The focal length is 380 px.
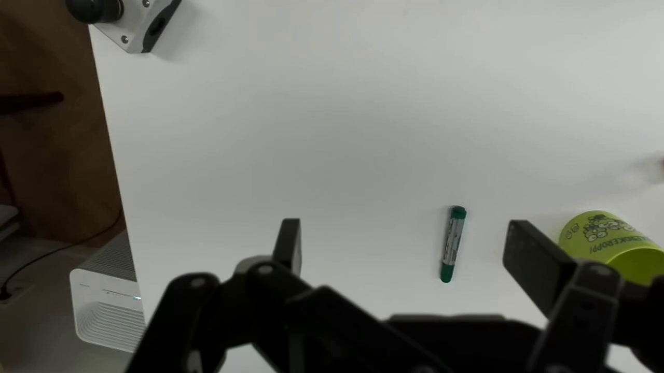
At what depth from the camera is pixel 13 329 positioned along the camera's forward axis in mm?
1137

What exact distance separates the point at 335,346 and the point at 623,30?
1.702 ft

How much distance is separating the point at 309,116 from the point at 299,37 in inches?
3.76

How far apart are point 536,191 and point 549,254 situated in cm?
42.6

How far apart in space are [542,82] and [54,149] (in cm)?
153.6

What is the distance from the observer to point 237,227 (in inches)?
22.21

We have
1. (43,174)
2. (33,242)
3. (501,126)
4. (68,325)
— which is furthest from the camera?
(33,242)

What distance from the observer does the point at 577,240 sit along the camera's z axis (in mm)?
487

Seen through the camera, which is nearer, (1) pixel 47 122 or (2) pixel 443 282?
(2) pixel 443 282

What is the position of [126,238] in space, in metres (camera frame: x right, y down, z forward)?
(-0.583, 0.139, 1.074)

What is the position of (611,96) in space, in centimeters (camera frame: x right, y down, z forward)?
(33.1, -11.1, 45.4)

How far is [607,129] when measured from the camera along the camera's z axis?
0.469 metres

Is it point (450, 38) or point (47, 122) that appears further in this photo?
point (47, 122)

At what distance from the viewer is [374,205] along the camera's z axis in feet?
1.747

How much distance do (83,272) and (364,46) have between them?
87.0 cm

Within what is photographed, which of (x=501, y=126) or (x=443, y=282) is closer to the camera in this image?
(x=501, y=126)

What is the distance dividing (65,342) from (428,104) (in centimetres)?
122.8

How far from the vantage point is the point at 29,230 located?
59.28 inches

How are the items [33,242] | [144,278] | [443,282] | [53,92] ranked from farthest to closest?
[33,242] → [53,92] → [144,278] → [443,282]

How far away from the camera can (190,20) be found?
0.456m

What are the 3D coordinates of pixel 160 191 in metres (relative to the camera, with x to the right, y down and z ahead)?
(-0.252, 0.004, 0.551)

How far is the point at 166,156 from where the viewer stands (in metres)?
0.529

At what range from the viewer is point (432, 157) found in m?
0.499
